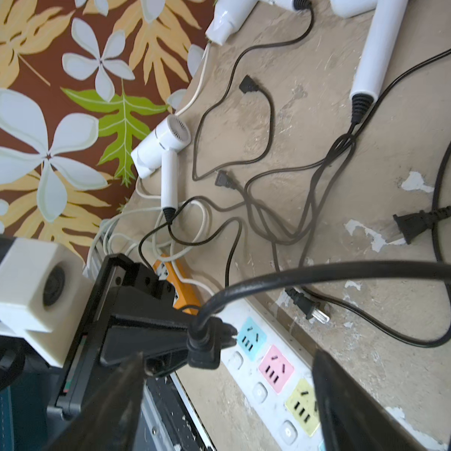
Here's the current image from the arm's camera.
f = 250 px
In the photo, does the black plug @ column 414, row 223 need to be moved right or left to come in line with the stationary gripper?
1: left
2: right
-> 1
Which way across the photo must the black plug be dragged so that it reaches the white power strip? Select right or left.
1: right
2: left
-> 2
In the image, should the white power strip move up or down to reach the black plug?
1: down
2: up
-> 2
